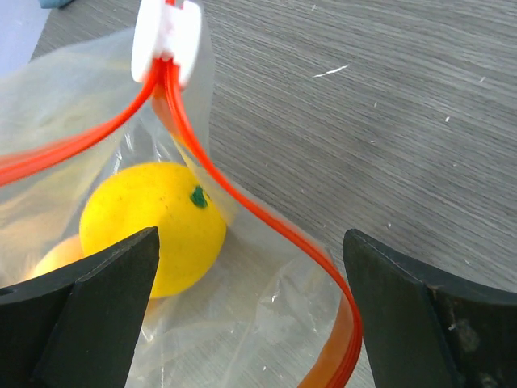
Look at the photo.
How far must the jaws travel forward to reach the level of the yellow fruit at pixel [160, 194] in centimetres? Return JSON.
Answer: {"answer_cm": 3.5}
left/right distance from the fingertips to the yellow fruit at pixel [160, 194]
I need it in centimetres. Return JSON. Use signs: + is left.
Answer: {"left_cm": 5.1}
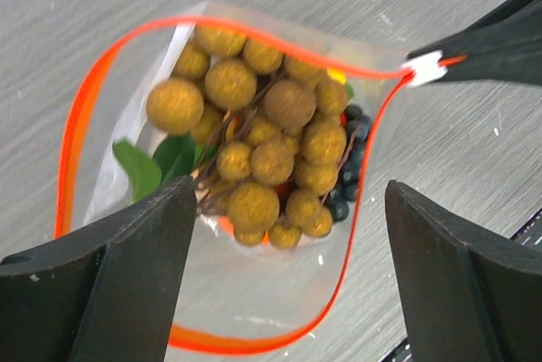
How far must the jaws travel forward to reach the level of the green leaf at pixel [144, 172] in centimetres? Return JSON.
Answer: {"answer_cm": 2.9}
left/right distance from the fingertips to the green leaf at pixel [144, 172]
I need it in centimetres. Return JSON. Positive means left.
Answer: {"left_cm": 7.1}
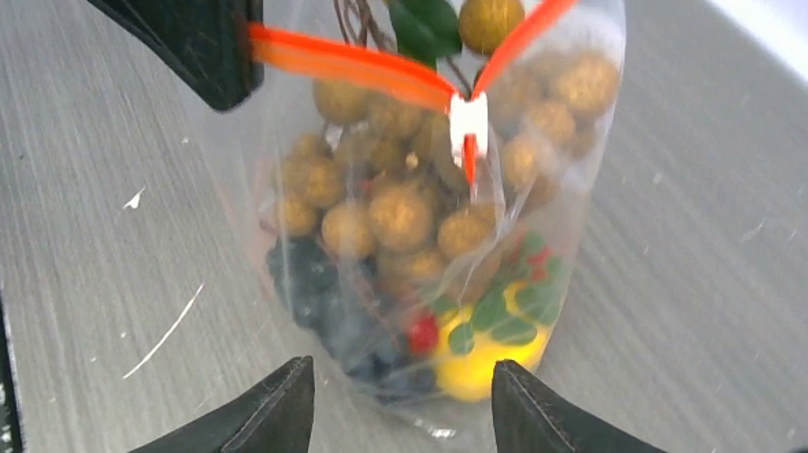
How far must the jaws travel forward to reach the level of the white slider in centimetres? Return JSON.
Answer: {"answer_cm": 4.5}
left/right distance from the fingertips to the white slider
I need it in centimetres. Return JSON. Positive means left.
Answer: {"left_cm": -1.8}
